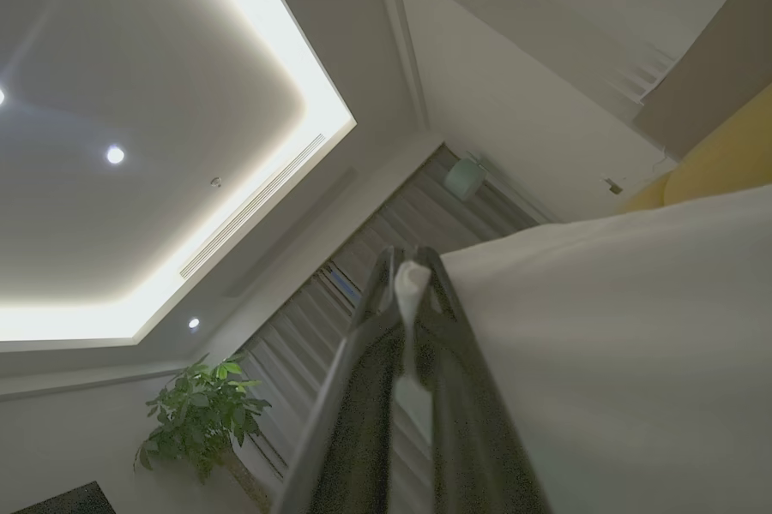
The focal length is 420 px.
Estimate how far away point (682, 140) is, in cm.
148.4
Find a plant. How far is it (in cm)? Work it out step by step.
Location: (206, 410)
Opposite edges: (201, 481), (227, 359)
Span in the image = sqrt((227 - 201)**2 + (481 - 359)**2) = 125 px
True span ~ 80.7 cm
Depth = focal length * true span / span in the image = 420 * 80.7 / 125 = 271.2 cm
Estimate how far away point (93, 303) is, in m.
2.591
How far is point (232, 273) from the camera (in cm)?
330.0
